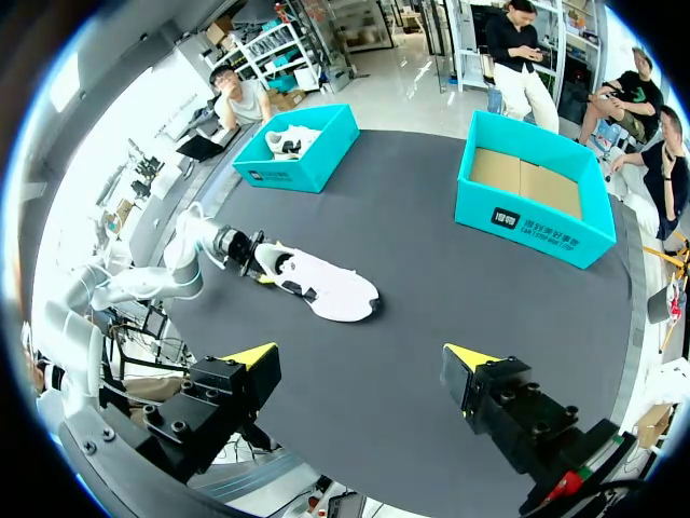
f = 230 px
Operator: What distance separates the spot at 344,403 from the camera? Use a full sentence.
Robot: The camera is separated from the spot at 344,403 by 40.4 centimeters.
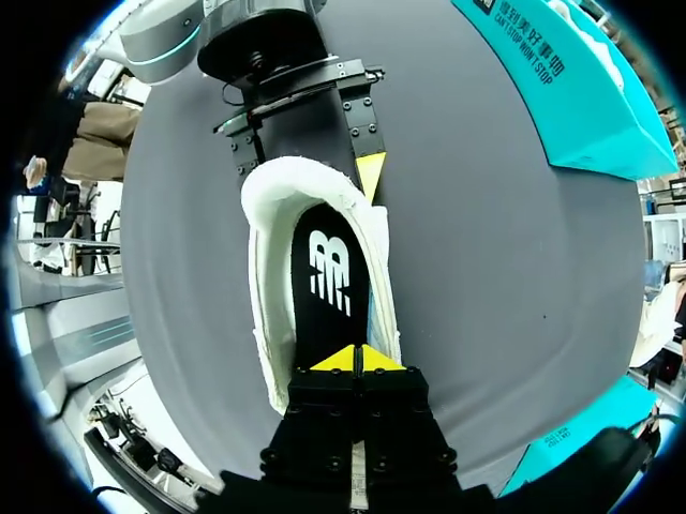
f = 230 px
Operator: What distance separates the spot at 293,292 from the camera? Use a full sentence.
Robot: The camera is separated from the spot at 293,292 by 14.2 centimeters.
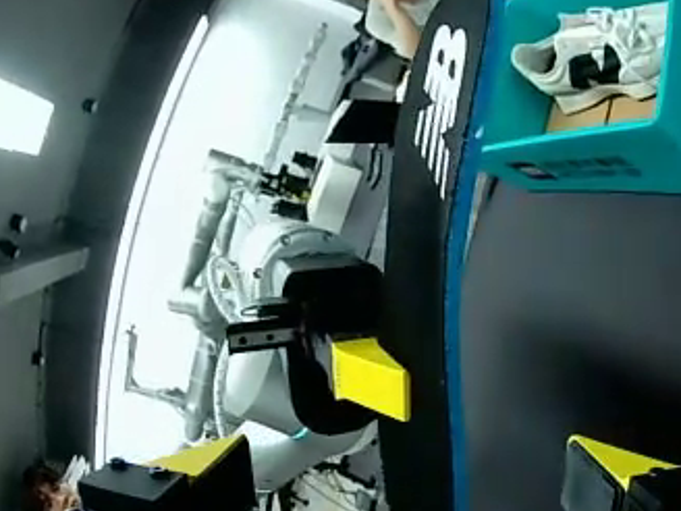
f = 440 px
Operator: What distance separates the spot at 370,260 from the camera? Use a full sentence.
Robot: The camera is separated from the spot at 370,260 by 138.8 centimeters.
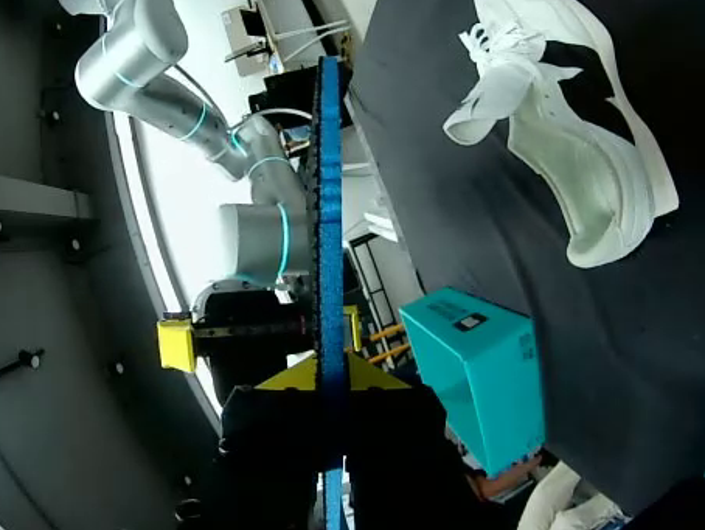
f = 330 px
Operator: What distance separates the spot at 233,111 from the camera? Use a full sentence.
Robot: The camera is separated from the spot at 233,111 by 305.8 centimeters.
